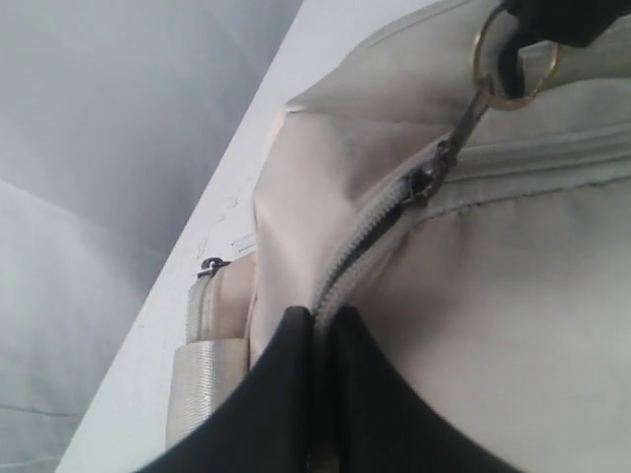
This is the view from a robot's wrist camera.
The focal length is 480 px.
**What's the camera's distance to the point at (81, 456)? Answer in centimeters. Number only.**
37.0

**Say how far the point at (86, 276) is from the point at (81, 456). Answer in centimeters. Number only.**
15.8

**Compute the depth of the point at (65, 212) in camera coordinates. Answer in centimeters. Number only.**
43.2

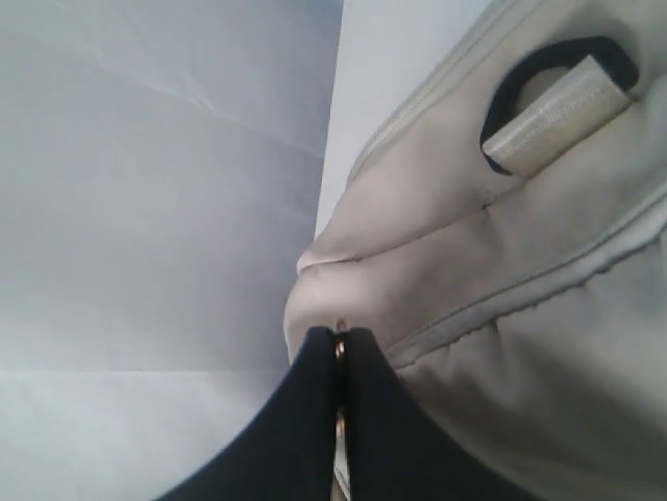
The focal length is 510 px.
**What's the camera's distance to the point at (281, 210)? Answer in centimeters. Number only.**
59.0

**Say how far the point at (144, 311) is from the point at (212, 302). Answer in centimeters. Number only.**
7.0

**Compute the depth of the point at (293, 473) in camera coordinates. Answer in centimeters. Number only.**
6.4

